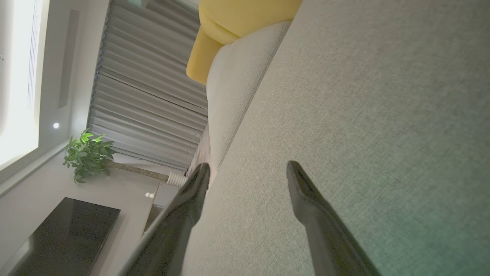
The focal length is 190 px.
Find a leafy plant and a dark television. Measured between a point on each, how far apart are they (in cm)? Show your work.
Leafy plant: at (89, 152), depth ≈ 288.5 cm
Dark television: at (60, 250), depth ≈ 195.8 cm
Difference across the image ≈ 114.5 cm
Depth difference = 288.5 - 195.8 = 92.7 cm
Total distance = sqrt(difference across the image^2 + depth difference^2) = sqrt(114.5^2 + 92.7^2) = 147.3 cm
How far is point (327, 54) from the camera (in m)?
0.21
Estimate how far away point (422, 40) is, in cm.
12.2
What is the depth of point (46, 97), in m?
2.63
